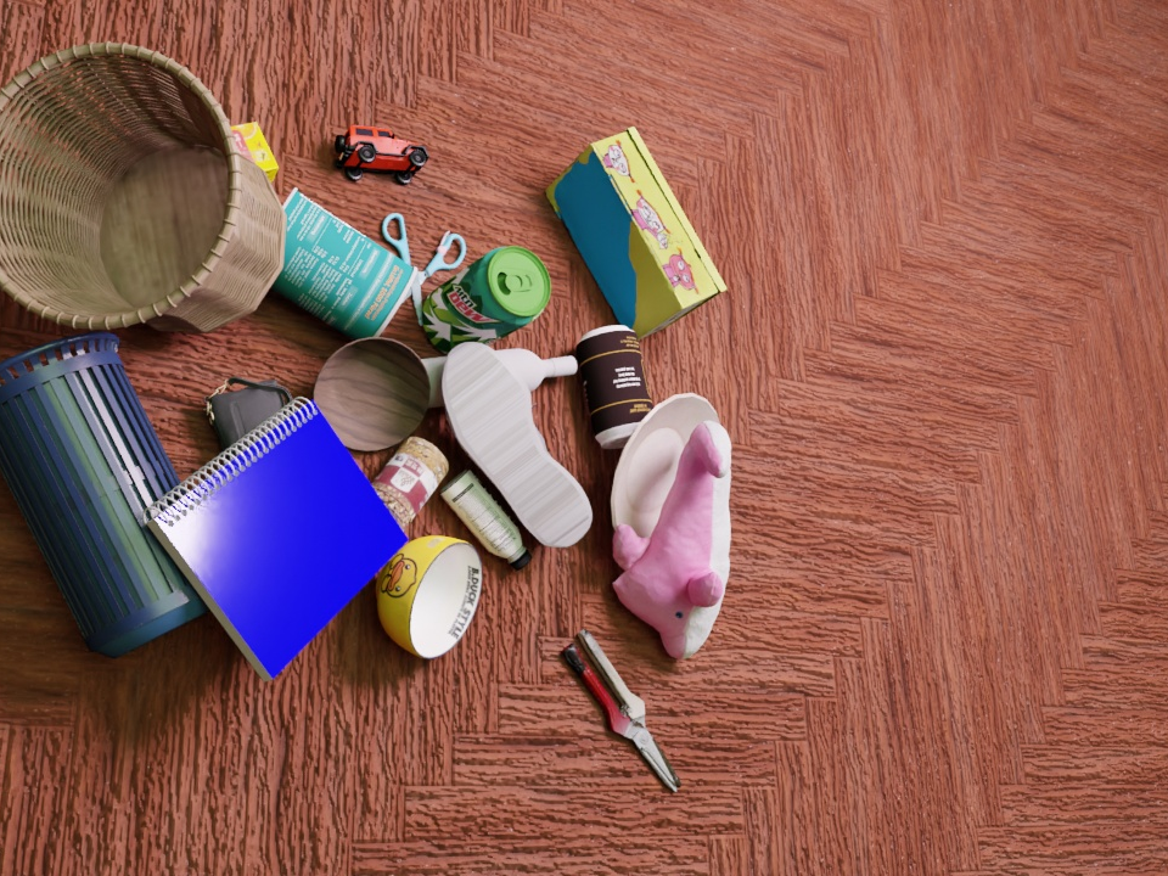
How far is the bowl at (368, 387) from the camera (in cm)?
112.7
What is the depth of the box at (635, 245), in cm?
130.8
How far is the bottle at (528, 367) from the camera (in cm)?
120.8
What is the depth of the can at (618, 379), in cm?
126.5
